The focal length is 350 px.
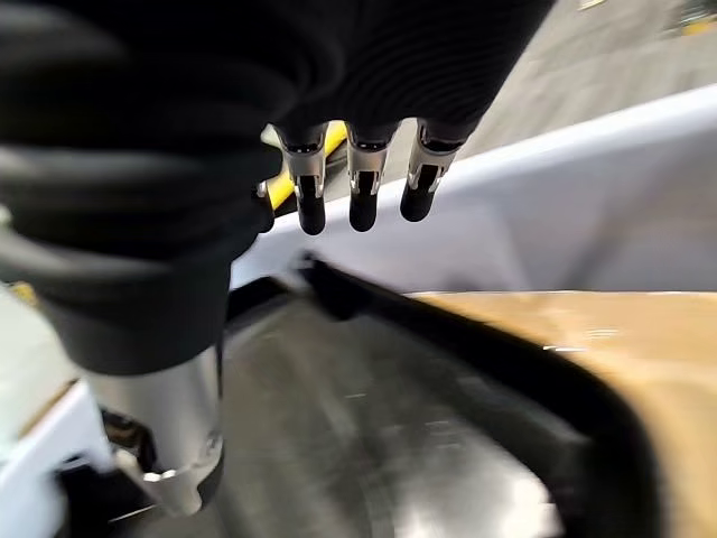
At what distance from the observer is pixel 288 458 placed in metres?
0.184

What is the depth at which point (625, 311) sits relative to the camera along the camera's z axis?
139 mm

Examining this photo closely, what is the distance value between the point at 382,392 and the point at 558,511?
0.294 feet

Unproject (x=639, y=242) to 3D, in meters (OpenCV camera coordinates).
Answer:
(0.129, -0.019, 0.154)

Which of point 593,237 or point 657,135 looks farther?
point 593,237

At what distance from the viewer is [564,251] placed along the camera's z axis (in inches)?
6.80

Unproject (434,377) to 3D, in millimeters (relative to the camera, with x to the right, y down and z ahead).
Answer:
(49, 48, 186)

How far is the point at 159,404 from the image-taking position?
63 millimetres

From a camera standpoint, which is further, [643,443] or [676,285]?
[676,285]

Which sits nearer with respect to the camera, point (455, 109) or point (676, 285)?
point (455, 109)

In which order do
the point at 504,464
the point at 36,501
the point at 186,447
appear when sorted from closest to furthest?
the point at 186,447
the point at 504,464
the point at 36,501

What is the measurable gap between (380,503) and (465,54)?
0.531 ft

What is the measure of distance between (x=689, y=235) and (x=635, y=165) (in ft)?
0.127

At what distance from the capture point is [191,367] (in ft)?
0.206

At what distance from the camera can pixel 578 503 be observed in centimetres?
12.1

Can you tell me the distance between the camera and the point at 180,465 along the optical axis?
0.072 metres

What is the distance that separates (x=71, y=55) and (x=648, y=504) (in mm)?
159

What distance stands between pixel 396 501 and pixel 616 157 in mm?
164

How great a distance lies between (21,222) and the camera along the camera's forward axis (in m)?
0.045

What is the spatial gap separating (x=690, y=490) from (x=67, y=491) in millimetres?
312

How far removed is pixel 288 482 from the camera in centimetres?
17.6

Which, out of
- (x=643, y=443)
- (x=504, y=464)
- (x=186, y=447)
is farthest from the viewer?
(x=504, y=464)

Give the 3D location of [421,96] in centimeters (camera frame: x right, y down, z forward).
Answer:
(1.8, -4.2, 8.0)
